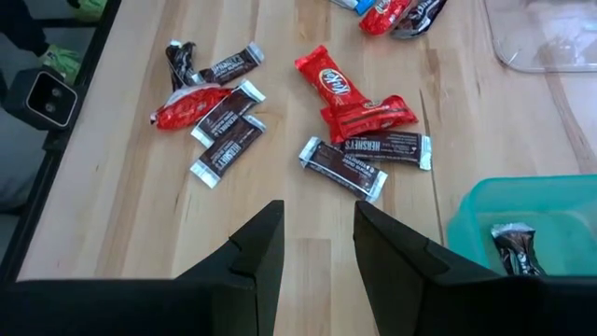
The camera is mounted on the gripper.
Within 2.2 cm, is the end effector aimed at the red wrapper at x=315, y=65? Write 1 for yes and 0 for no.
0
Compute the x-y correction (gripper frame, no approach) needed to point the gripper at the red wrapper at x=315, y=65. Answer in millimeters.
right 7, up 44
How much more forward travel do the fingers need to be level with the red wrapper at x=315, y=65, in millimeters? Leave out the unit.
222
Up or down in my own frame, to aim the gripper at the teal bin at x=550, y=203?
down
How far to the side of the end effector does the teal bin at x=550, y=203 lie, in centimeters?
right 18.2
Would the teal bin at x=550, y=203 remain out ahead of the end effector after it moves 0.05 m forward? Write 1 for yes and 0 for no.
1
